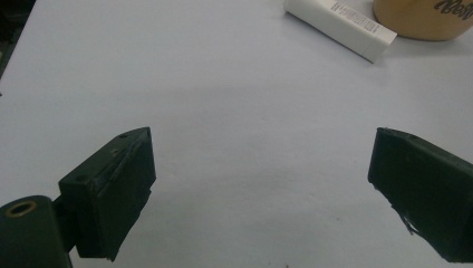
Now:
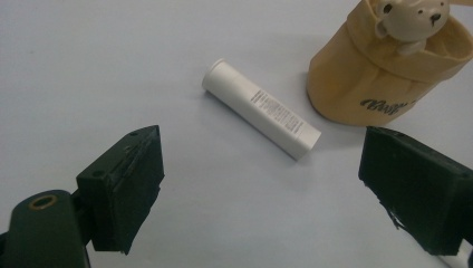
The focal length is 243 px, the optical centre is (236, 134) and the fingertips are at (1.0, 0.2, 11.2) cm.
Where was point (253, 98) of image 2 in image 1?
[333, 7]
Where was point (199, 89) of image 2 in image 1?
[278, 12]
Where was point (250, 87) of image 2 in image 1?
[328, 1]
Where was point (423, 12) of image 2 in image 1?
out of view
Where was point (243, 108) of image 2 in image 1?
[323, 19]
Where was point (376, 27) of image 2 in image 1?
out of view
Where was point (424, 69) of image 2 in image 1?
out of view
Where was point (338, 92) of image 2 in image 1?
[411, 0]
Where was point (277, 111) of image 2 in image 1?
[355, 17]
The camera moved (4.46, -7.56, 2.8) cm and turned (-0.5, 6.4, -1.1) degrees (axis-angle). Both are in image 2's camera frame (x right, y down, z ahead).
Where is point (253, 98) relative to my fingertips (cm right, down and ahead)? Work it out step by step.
In image 1: (333, 7)
Lens distortion: small
Corrected for the turn = (333, 7) rotated by (0.5, -6.4, 1.1) degrees = (305, 11)
Parallax in y = 11 - 98 = -87 px
Pixels from centre = 11 - 134 = -123 px
Depth = (focal length * move down - pixels from centre * move ahead) / parallax = (243 * (-7.56) - (-123) * 2.8) / (-87) = (-1837.08 - (-344.4)) / (-87) = -1492.68 / (-87) = 17.2 cm
Right of the camera = (x - centre x) * depth / focal length = (253 - 236) * 17.2 / 243 = 1.2 cm
Down from the camera = (y - centre y) * depth / focal length = (98 - 134) * 17.2 / 243 = -2.5 cm
Offset = (right, down, depth) - fingertips = (1.2, -2.5, 17.2) - (1.0, 0.2, 11.2) = (0.2, -2.7, 6.0) cm
Would closing now pinch that exact spot? no
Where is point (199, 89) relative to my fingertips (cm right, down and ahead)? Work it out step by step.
In image 1: (278, 12)
Lens distortion: small
Corrected for the turn = (278, 12) rotated by (0.5, -6.4, 1.1) degrees = (253, 12)
Parallax in y = 12 - 89 = -77 px
Pixels from centre = 12 - 134 = -122 px
Depth = (focal length * move down - pixels from centre * move ahead) / parallax = (243 * (-7.56) - (-122) * 2.8) / (-77) = (-1837.08 - (-341.6)) / (-77) = -1495.48 / (-77) = 19.4 cm
Right of the camera = (x - centre x) * depth / focal length = (199 - 236) * 19.4 / 243 = -3.0 cm
Down from the camera = (y - centre y) * depth / focal length = (89 - 134) * 19.4 / 243 = -3.6 cm
Offset = (right, down, depth) - fingertips = (-3.0, -3.6, 19.4) - (1.0, 0.2, 11.2) = (-4.0, -3.8, 8.2) cm
Would closing now pinch that exact spot? no
